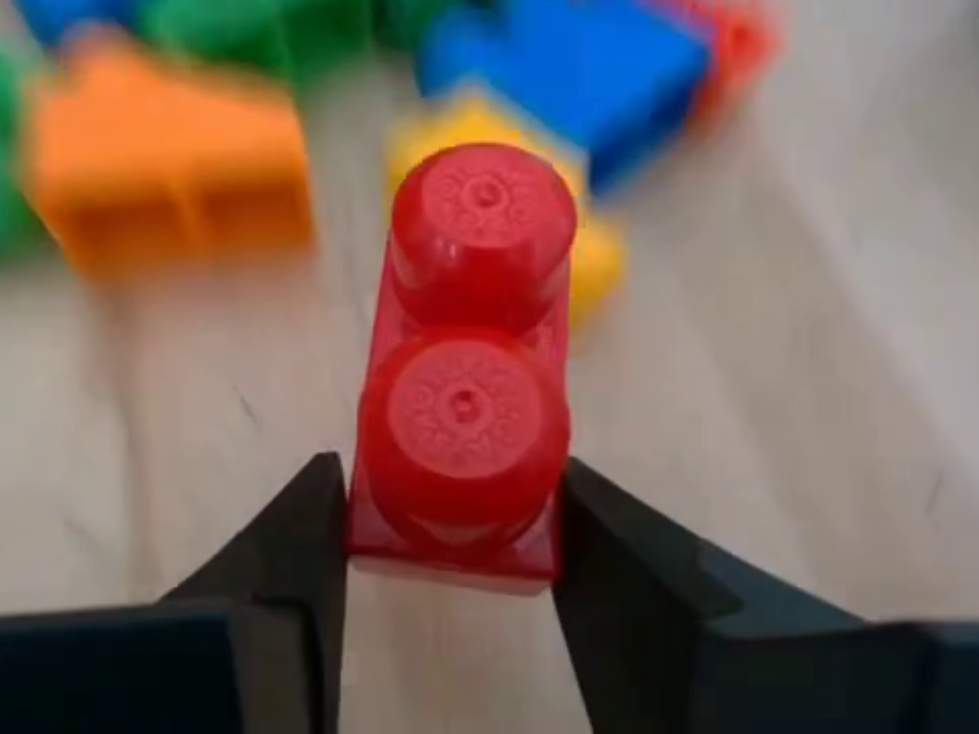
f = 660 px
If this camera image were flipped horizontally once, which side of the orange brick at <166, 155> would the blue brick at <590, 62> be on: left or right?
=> Left.
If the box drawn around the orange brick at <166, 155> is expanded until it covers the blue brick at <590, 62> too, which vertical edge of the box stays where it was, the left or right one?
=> Left.
